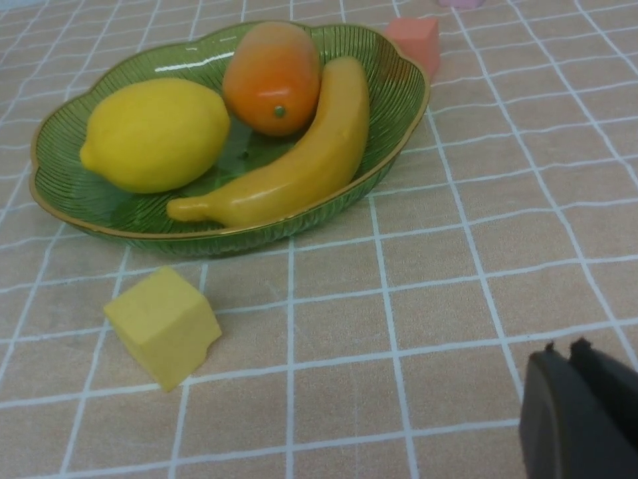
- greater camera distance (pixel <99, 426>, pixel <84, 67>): pixel <84, 67>
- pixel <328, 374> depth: 26.7 cm
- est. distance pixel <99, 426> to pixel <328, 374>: 10.3 cm
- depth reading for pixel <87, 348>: 30.2 cm
